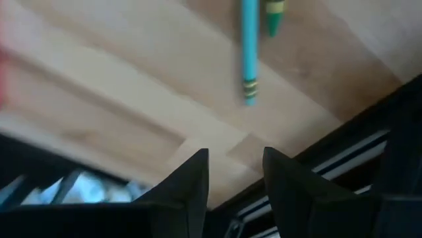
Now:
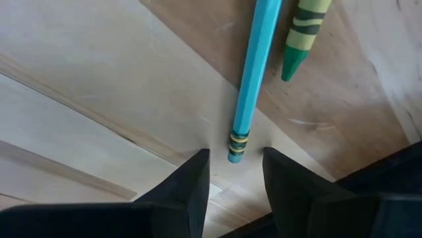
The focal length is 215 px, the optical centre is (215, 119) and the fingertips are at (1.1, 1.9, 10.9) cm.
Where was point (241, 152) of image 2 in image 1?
[253, 95]
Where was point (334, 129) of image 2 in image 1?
[326, 75]
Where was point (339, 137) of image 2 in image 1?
[333, 81]
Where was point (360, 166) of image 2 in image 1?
[363, 107]
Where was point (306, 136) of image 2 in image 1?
[303, 81]
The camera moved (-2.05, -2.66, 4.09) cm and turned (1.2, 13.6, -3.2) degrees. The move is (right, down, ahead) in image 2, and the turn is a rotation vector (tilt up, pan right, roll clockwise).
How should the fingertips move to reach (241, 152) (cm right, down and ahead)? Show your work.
Match in image 1: (253, 95)
Lens distortion: small
Without the rotation = (253, 95) rotated by (-1.2, -13.6, 3.2) degrees = (203, 101)
Shift in y = 101 - 152 = -51 px
Pixels from centre = 101 - 119 = -18 px
Depth = (focal length · move down - pixels from centre · move ahead) / shift = (215 · (-2.66) - (-18) · 4.09) / (-51) = (-571.9 - (-73.62)) / (-51) = -498.28 / (-51) = 9.8 cm
Right of the camera = (x - centre x) · depth / focal length = (241 - 215) · 9.8 / 215 = 1.2 cm
Down from the camera = (y - centre y) · depth / focal length = (152 - 119) · 9.8 / 215 = 1.5 cm
From the fingertips = (right, down, depth) - fingertips = (1.2, 1.5, 9.8) - (1.1, 1.9, 10.9) = (0.1, -0.4, -1.1) cm
Would closing now pinch that exact spot? yes
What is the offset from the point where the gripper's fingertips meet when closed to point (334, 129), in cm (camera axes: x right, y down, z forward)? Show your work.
Match in image 1: (326, 75)
Lens distortion: small
Without the rotation = (326, 75) rotated by (-1.2, -13.6, 3.2) degrees = (269, 88)
Shift in x = 269 - 334 = -65 px
Pixels from centre = 269 - 215 = 54 px
Depth = (focal length · move right - pixels from centre · move ahead) / shift = (215 · (-2.05) - 54 · 4.09) / (-65) = (-440.75 - 220.86) / (-65) = -661.61 / (-65) = 10.2 cm
Right of the camera = (x - centre x) · depth / focal length = (334 - 215) · 10.2 / 215 = 5.6 cm
Down from the camera = (y - centre y) · depth / focal length = (129 - 119) · 10.2 / 215 = 0.5 cm
From the fingertips = (right, down, depth) - fingertips = (5.6, 0.5, 10.2) - (1.1, 1.9, 10.9) = (4.5, -1.4, -0.7) cm
Would closing now pinch that exact spot? maybe
